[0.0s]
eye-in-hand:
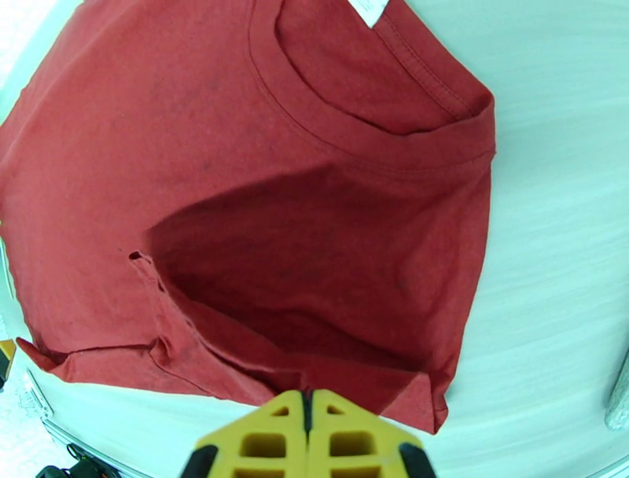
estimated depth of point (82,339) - 292 mm
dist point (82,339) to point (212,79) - 311 mm
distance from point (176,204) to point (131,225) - 52 mm
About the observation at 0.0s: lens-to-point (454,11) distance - 134 mm
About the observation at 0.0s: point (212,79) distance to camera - 185 mm
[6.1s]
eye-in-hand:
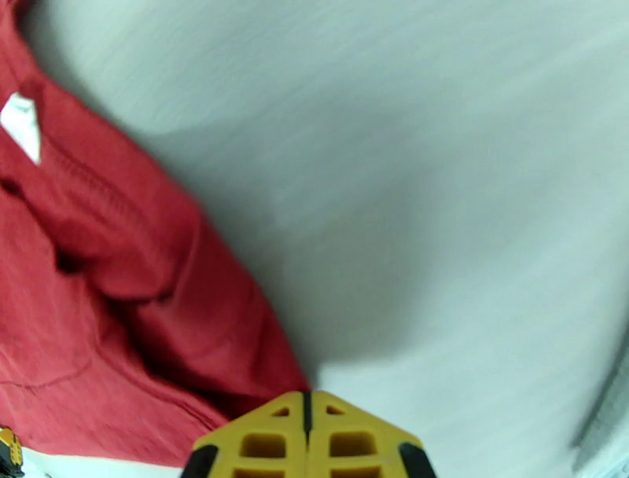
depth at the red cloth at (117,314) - 95 mm
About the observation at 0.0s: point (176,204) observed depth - 208 mm
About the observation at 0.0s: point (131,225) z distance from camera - 227 mm
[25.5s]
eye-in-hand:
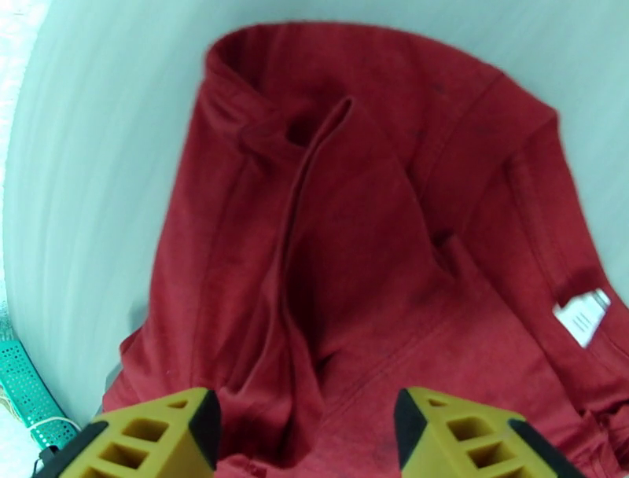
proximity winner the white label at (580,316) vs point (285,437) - the white label at (580,316)
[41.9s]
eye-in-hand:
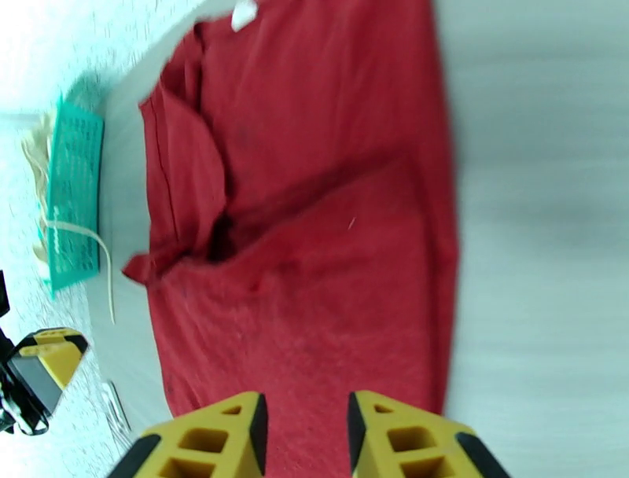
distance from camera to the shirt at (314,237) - 190 mm
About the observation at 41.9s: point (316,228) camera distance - 187 mm
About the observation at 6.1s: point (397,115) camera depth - 70 mm
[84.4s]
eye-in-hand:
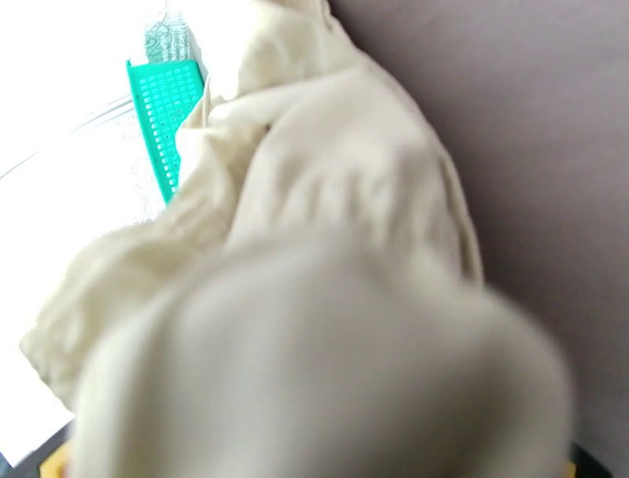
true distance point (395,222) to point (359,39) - 56 mm
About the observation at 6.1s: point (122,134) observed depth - 77 mm
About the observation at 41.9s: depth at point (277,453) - 211 mm
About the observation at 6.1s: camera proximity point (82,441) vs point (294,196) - point (294,196)
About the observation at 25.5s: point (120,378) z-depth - 222 mm
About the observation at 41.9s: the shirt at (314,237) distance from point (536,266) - 121 mm
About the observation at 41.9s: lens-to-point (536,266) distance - 125 mm
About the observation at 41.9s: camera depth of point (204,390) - 274 mm
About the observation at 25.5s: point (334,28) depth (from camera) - 99 mm
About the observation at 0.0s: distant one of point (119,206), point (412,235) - point (119,206)
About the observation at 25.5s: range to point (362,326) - 124 mm
